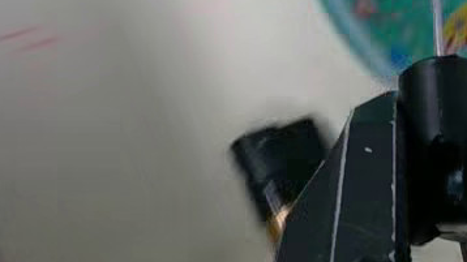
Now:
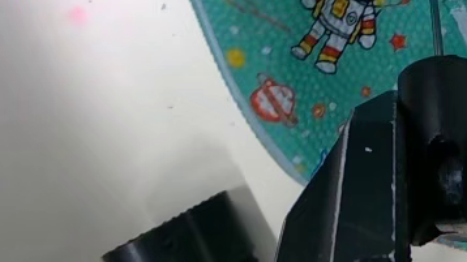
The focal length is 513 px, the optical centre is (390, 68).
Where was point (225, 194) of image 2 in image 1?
[313, 123]
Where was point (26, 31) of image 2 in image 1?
[179, 17]
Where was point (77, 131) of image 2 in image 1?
[212, 80]
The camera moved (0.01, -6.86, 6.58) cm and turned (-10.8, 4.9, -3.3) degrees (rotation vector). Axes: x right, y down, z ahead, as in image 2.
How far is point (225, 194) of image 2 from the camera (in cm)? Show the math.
Match in image 1: (313, 123)
Lens distortion: small
Without the rotation = (313, 123) rotated by (10.8, -4.9, 3.3) degrees = (267, 20)
Shift in y = 20 - 194 = -174 px
Pixels from centre = 20 - 68 = -48 px
Depth = (focal length · move down - pixels from centre · move ahead) / shift = (513 · (-6.86) - (-48) · 6.58) / (-174) = (-3519.18 - (-315.84)) / (-174) = -3203.34 / (-174) = 18.4 cm
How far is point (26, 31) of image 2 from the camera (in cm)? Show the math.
Match in image 1: (179, 17)
Lens distortion: too large to triangulate
Estimated depth ≈ 17.7 cm
